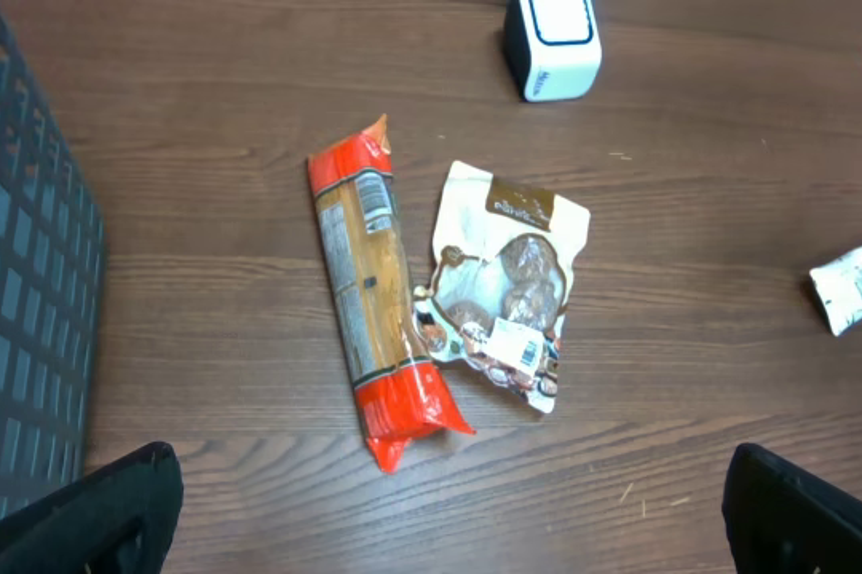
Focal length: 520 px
| required lateral move for the white packet seen at (x=511, y=228) | right |
| gripper advance to level with the white packet seen at (x=511, y=228) | 41 centimeters |
